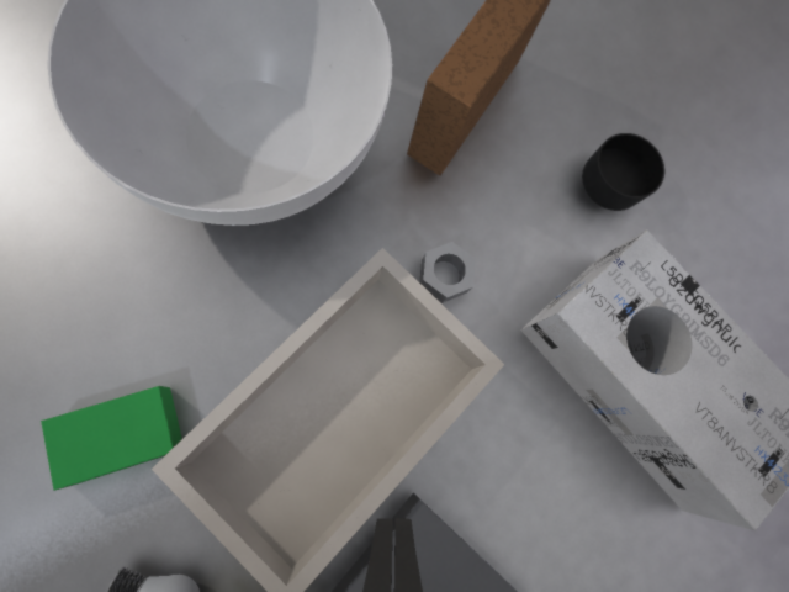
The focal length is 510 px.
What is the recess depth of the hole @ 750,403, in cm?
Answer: 0.5
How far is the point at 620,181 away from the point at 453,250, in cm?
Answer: 11.1
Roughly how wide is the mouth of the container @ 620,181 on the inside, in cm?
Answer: 3.6
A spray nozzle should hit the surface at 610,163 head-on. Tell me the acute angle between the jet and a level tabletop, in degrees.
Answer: 90
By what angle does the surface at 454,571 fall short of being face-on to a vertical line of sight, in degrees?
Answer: 0
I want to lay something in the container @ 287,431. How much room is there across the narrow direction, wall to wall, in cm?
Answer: 6.5
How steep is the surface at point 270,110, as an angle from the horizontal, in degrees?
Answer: 0
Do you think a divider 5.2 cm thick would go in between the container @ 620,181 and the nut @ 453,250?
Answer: yes
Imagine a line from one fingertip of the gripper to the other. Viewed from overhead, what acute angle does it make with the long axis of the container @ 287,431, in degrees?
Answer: 47
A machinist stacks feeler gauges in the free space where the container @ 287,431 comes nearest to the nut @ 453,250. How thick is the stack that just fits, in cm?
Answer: 0.8
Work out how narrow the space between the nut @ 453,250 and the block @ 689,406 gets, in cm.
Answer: 3.4
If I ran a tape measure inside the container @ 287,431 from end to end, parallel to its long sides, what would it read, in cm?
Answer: 12.2
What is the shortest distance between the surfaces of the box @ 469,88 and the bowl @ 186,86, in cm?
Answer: 1.5
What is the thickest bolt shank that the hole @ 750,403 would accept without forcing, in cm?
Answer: 0.7
